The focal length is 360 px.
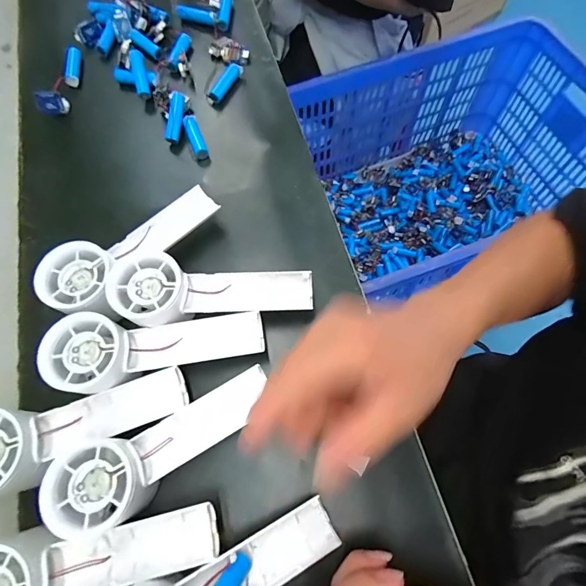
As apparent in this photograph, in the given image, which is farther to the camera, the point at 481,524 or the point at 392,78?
the point at 392,78

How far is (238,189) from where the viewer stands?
381 millimetres

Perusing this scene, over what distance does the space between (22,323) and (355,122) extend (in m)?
0.707

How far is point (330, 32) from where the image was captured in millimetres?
647

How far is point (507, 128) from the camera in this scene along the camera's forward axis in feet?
2.760

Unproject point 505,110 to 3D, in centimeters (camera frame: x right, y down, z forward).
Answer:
(49.0, -42.1, 82.9)

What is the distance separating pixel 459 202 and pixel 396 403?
0.771 meters

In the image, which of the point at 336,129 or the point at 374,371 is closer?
the point at 374,371

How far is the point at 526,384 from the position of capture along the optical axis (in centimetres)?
39.5

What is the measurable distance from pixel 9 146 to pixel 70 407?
31.2 cm

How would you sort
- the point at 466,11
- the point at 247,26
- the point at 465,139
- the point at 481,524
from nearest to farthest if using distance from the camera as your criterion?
the point at 481,524, the point at 247,26, the point at 465,139, the point at 466,11

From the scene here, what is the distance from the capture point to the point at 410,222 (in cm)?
80.2

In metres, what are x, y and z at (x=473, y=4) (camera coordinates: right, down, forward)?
(0.752, -1.202, 1.499)

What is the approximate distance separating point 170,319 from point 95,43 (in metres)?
0.400

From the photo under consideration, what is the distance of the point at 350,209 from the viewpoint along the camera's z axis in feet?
2.739

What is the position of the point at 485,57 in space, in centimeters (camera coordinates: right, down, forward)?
(39.3, -48.0, 73.2)

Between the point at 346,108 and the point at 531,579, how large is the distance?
746 millimetres

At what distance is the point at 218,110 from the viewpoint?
42.1 centimetres

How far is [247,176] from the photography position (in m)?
0.385

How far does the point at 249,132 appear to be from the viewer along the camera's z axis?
408 mm

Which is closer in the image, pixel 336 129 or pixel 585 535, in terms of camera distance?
pixel 585 535

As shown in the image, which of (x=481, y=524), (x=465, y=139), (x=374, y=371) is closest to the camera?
(x=374, y=371)

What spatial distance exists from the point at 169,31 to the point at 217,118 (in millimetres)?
146
